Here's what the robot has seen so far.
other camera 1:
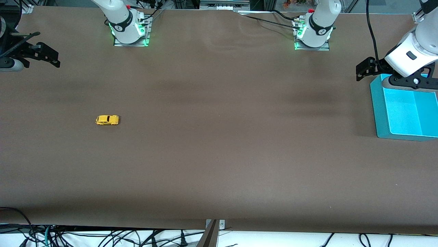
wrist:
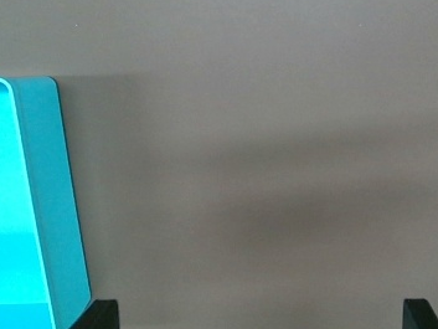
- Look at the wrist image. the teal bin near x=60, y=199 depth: 0.597 m
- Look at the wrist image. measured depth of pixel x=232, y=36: 0.546 m
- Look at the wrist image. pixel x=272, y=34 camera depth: 0.537 m
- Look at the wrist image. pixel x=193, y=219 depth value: 0.624 m
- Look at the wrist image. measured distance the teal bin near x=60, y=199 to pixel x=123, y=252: 0.112 m
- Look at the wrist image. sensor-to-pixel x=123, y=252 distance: 0.656 m
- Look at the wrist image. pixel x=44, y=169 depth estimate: 0.561 m
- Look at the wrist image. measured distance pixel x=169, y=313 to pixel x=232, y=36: 0.374 m
